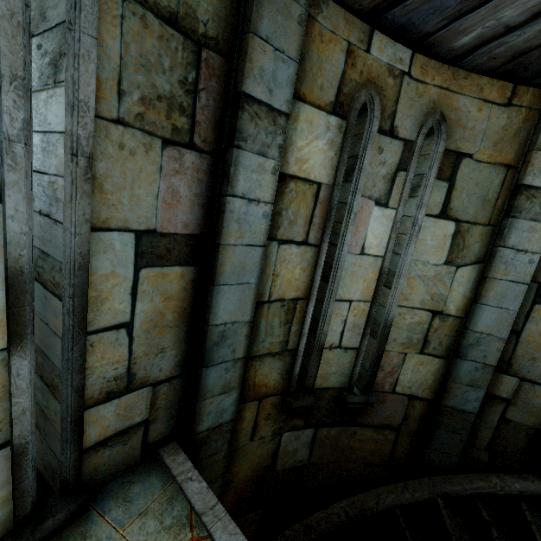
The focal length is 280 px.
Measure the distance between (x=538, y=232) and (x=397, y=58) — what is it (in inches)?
101

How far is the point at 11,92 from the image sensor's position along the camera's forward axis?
46.9 inches

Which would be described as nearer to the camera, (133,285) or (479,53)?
(133,285)

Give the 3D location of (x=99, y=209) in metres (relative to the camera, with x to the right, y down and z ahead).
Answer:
(-1.01, -0.36, 1.64)

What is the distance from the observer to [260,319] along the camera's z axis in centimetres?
291

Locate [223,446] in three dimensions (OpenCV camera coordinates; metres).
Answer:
(-0.50, 1.87, 2.95)

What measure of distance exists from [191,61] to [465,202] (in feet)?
10.7

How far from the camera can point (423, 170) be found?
322 centimetres

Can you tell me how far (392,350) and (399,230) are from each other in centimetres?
160

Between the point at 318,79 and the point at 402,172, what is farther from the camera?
the point at 402,172

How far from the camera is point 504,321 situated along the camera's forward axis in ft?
11.4

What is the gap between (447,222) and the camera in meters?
3.35

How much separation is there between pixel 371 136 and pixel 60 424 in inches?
139

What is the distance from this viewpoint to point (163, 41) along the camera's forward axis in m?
1.65

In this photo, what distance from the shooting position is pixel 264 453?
3568mm

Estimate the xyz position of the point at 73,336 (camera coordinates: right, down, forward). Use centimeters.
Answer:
(-120, 40, 169)

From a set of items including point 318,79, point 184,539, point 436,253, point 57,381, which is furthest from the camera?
point 436,253

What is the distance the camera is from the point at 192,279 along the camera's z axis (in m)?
2.28

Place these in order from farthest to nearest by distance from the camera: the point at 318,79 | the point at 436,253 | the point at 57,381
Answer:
the point at 436,253 → the point at 318,79 → the point at 57,381

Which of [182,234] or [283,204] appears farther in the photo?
[283,204]

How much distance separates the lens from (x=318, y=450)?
3946 mm

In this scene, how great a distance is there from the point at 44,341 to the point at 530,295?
501 cm

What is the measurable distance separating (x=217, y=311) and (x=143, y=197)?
1.08m
